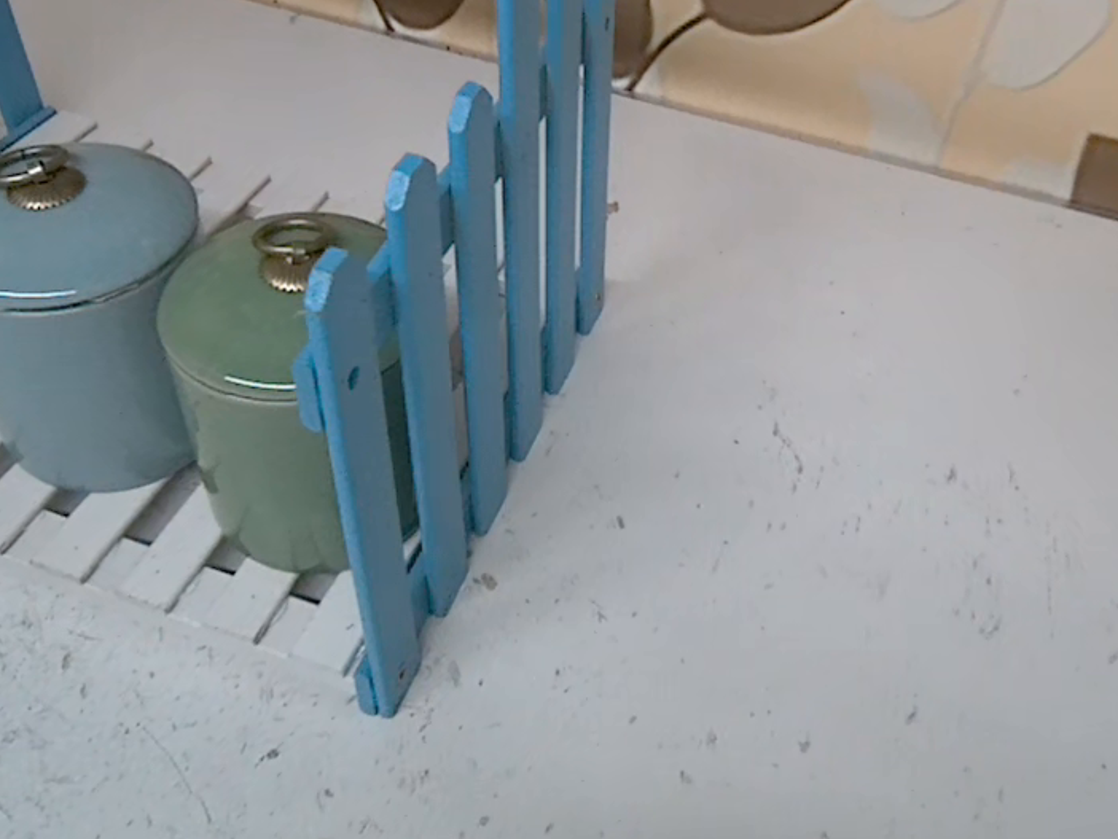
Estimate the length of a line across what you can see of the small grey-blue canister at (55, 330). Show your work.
Real span ≈ 10.9 cm
Edges: (55, 145), (55, 484)
Span in pixels = 484 − 145 = 339 px
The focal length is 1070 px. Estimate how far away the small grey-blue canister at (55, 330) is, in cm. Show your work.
Depth = focal length × real span / span in pixels = 1070 × 10.9 / 339 = 34.4 cm
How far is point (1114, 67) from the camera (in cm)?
58.6
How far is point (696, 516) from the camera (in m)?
0.426
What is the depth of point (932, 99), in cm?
62.2
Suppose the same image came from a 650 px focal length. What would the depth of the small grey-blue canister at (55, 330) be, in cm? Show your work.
Depth = focal length × real span / span in pixels = 650 × 10.9 / 339 = 20.9 cm
